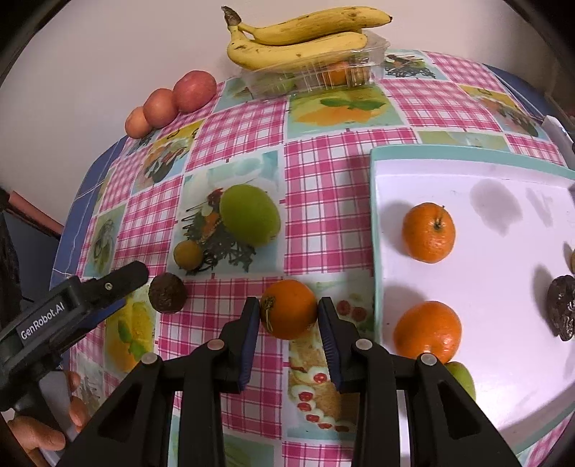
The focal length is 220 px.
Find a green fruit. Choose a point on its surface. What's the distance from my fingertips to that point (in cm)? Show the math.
Where the fingertips would meet: at (288, 307), depth ≈ 12.9 cm
Green fruit: at (250, 216), depth ≈ 14.3 cm
Ahead = object depth − fingertip depth = 14.3 − 12.9 = 1.4 cm
Right of the fingertips ≈ -2.5 cm
Down from the fingertips ≈ -5.6 cm
Distance = √(ahead² + right² + down²) = √(1.4² + (-2.5)² + (-5.6)²) = 6.3 cm
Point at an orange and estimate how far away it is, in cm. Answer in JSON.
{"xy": [430, 326], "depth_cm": 8.5}
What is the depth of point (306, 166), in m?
0.180
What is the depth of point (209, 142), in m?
0.238
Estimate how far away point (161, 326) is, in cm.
17.2
